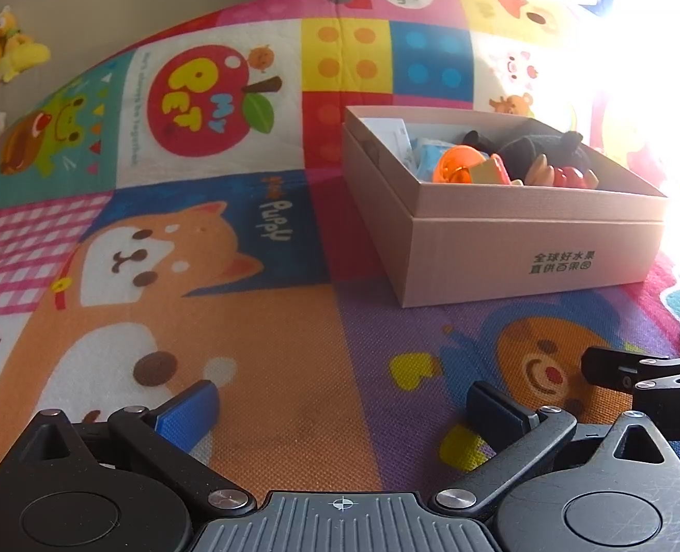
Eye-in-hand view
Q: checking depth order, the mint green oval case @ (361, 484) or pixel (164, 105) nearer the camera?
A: Not in this picture
